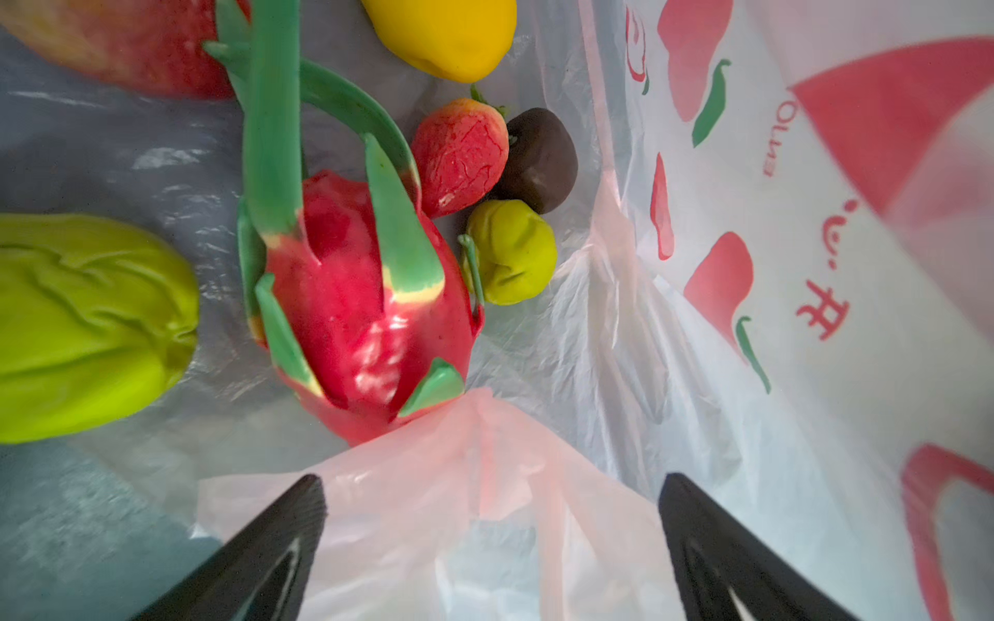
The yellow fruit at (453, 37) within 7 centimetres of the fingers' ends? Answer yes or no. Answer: no
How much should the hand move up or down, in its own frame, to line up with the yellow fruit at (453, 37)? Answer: up: 11.8 centimetres
